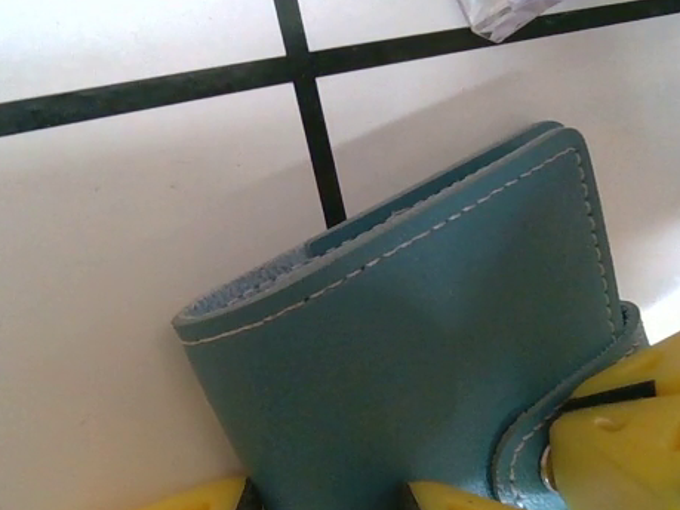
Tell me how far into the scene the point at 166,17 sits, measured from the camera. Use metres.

~0.083 metres

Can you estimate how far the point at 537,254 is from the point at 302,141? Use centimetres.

~4.2 centimetres

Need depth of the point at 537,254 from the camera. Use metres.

~0.096 metres

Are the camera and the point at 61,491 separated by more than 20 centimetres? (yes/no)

no

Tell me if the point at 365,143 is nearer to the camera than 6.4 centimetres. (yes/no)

no

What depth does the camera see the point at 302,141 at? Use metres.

~0.093 metres

